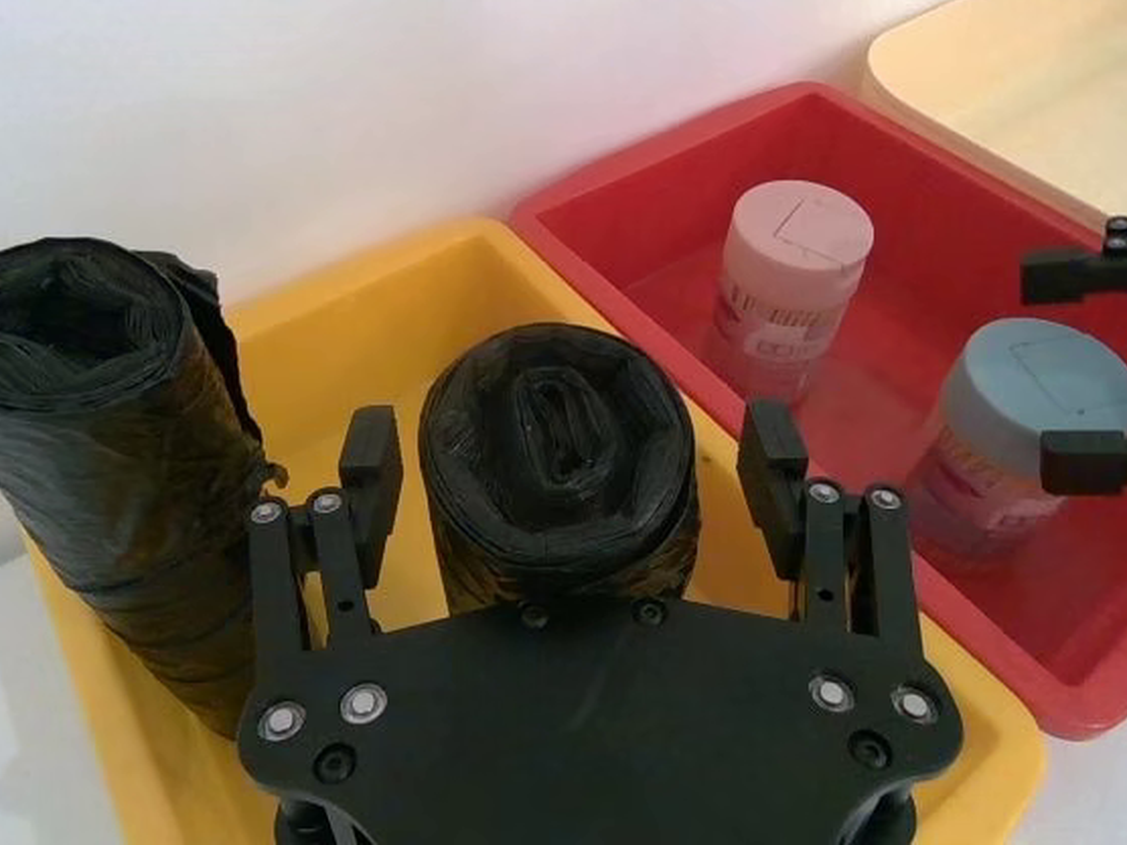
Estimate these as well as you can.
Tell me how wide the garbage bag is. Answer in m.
0.048 metres.
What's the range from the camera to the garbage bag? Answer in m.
0.133 metres.
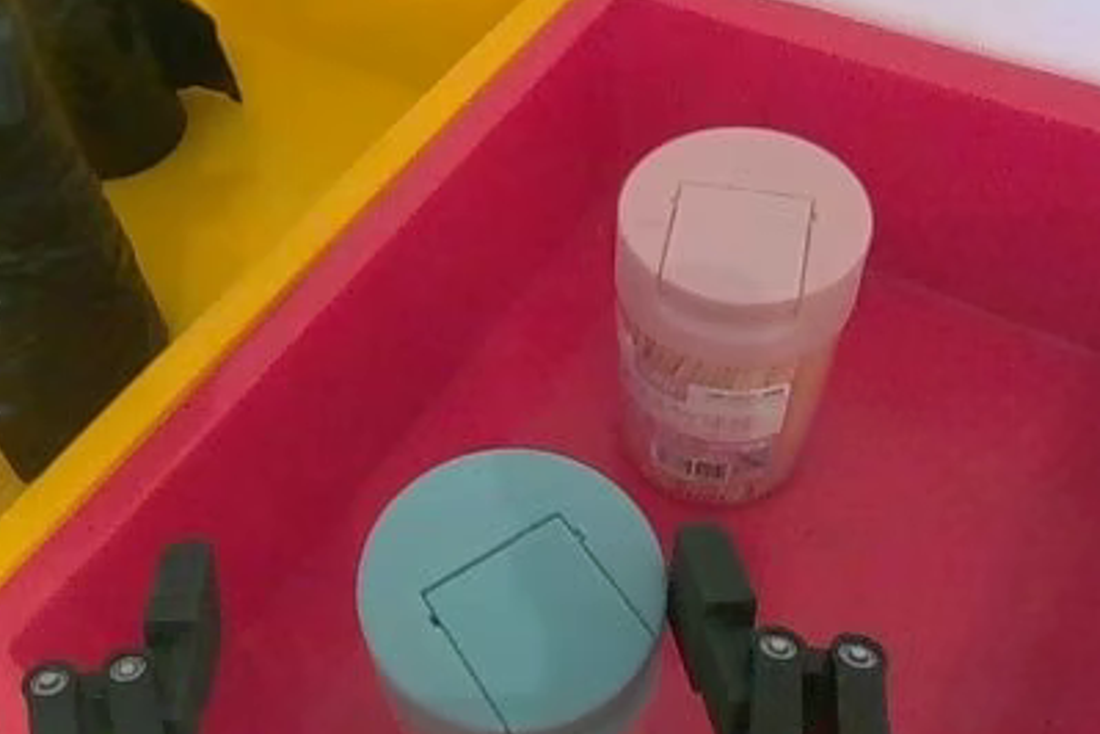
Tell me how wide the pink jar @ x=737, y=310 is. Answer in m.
0.047 metres.
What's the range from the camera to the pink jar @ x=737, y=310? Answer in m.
0.205 metres.
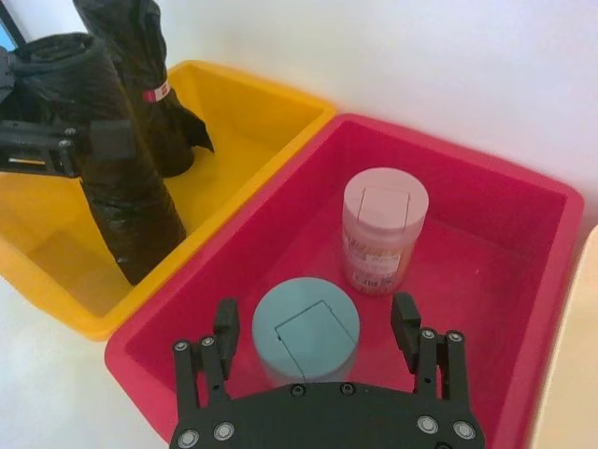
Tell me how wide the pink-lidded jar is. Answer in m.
0.046 metres.
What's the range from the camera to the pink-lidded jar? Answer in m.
0.205 metres.
